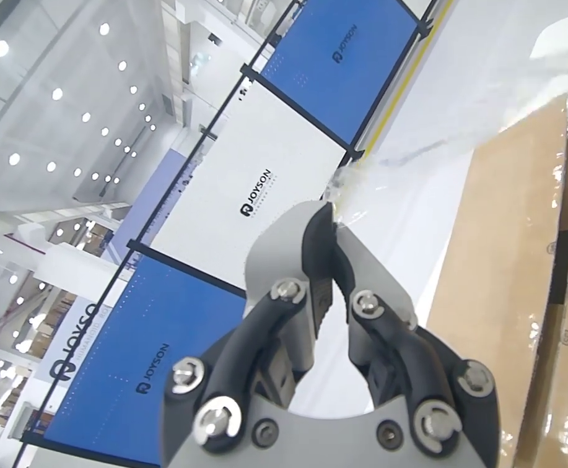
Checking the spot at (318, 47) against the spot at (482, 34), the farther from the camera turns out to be the spot at (318, 47).
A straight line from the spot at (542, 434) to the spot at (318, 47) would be 2.7 m long.
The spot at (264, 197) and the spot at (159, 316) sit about 1.1 m from each other.
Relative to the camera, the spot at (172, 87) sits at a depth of 9.9 m.
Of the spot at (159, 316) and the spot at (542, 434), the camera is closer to the spot at (542, 434).
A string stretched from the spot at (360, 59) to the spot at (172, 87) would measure 9.2 m.
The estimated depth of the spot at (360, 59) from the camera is 2.4 m.
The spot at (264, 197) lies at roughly 2.4 m from the camera.
